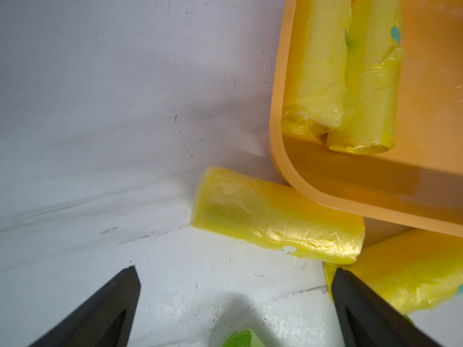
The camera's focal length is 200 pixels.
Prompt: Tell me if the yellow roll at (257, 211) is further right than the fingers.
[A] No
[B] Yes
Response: [B] Yes

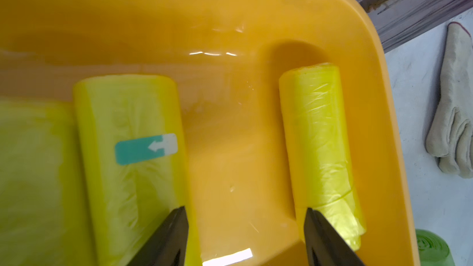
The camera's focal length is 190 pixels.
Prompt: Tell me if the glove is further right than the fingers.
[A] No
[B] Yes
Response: [B] Yes

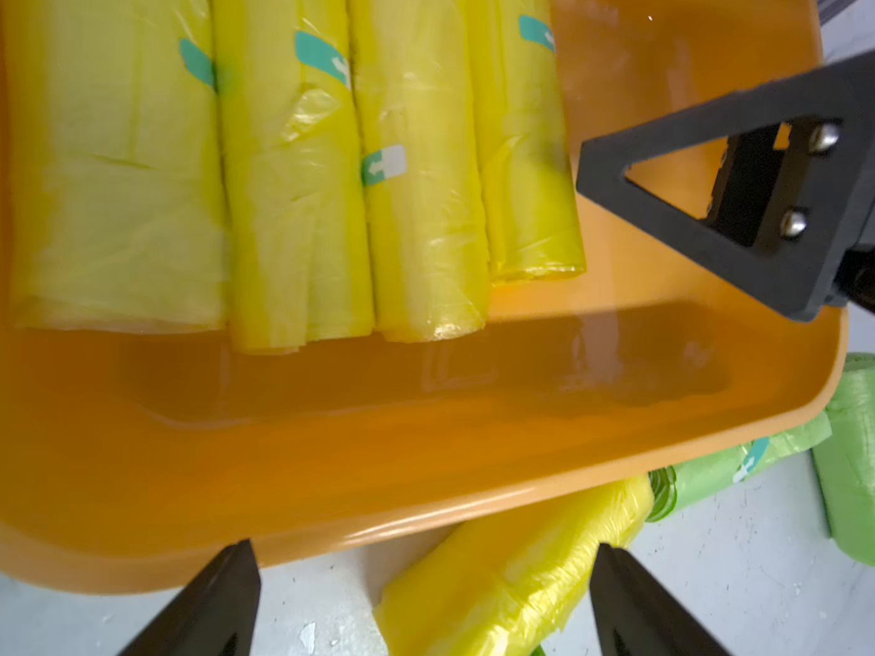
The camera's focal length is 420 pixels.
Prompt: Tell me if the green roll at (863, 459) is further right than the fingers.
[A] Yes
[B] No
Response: [A] Yes

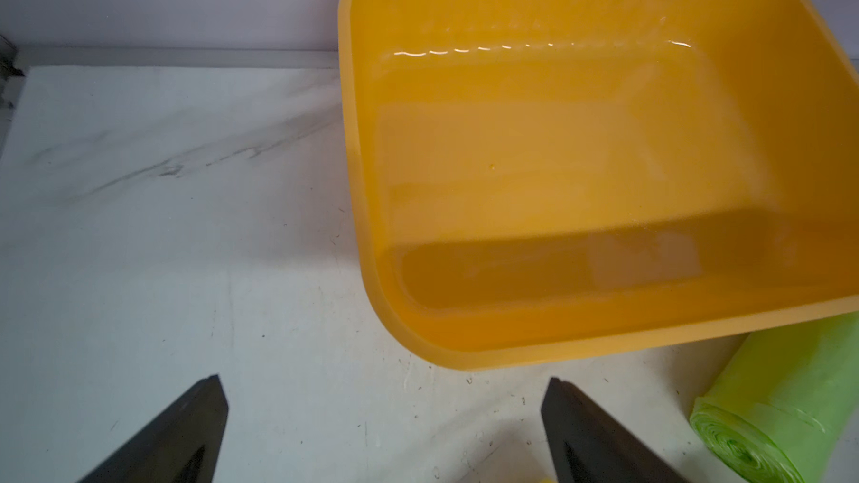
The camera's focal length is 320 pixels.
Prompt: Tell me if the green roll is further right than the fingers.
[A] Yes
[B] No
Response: [A] Yes

